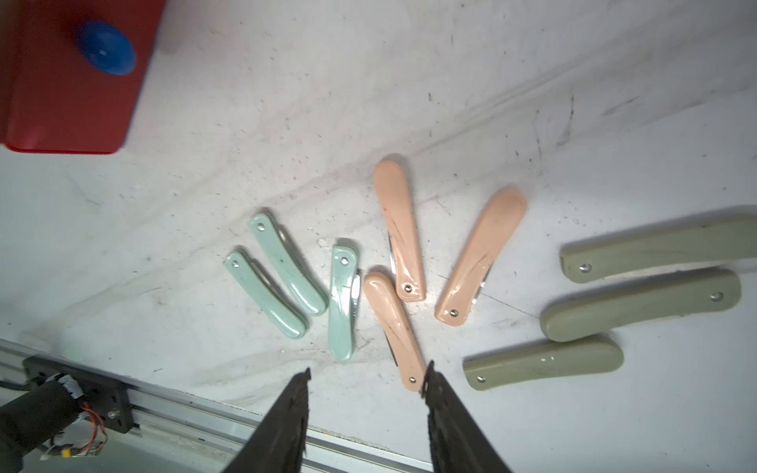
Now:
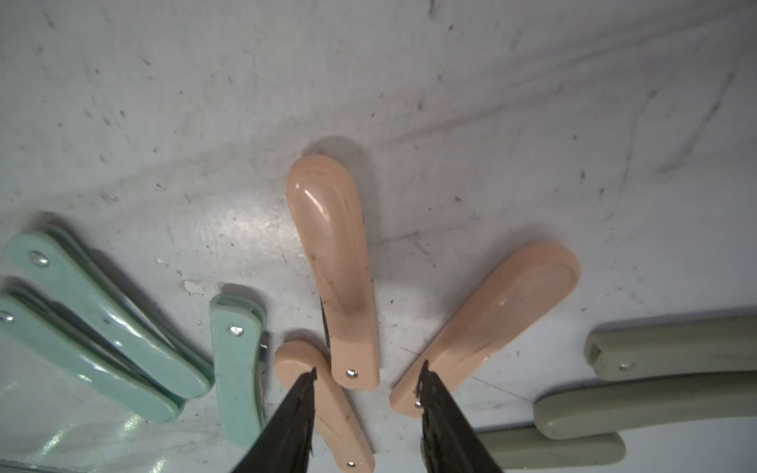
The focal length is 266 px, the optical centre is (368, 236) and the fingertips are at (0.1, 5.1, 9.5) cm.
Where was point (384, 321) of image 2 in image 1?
[425, 255]
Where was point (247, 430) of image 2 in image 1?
[344, 345]
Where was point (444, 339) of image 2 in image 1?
[460, 260]
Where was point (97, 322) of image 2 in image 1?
[276, 262]
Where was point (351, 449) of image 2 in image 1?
[411, 358]
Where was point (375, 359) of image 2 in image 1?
[421, 278]
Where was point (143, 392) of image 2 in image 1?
[288, 313]
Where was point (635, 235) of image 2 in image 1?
[560, 182]
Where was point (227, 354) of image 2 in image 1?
[338, 278]
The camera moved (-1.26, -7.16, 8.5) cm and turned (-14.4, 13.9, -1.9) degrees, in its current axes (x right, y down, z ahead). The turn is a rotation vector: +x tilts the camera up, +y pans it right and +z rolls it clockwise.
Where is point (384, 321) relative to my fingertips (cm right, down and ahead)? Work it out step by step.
Same point in image 1: (425, 255)
Lens distortion: small
Without the rotation = (425, 255) rotated by (14.4, -13.9, 1.9) degrees = (360, 188)
Parallax in y = 188 - 321 = -133 px
Pixels from centre = 188 - 236 = -48 px
Depth = (focal length * move down - pixels from centre * move ahead) / parallax = (266 * (-7.16) - (-48) * 8.5) / (-133) = (-1904.56 - (-408)) / (-133) = -1496.56 / (-133) = 11.3 cm
Right of the camera ~ 0.7 cm
Down from the camera ~ 3.3 cm
From the fingertips = (right, down, depth) - fingertips = (0.7, 3.3, 11.3) - (0.1, 5.1, 9.5) = (0.6, -1.8, 1.8) cm
Between the fingers? no
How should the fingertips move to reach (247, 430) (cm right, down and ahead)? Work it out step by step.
Same point in image 1: (344, 345)
Lens distortion: small
Without the rotation = (344, 345) rotated by (14.4, -13.9, 1.9) degrees = (277, 274)
Parallax in y = 274 - 430 = -156 px
Pixels from centre = 274 - 236 = 38 px
Depth = (focal length * move down - pixels from centre * move ahead) / parallax = (266 * (-7.16) - 38 * 8.5) / (-156) = (-1904.56 - 323) / (-156) = -2227.56 / (-156) = 14.3 cm
Right of the camera ~ -6.4 cm
Down from the camera ~ 9.8 cm
From the fingertips = (right, down, depth) - fingertips = (-6.4, 9.8, 14.3) - (0.1, 5.1, 9.5) = (-6.5, 4.7, 4.8) cm
Between the fingers? no
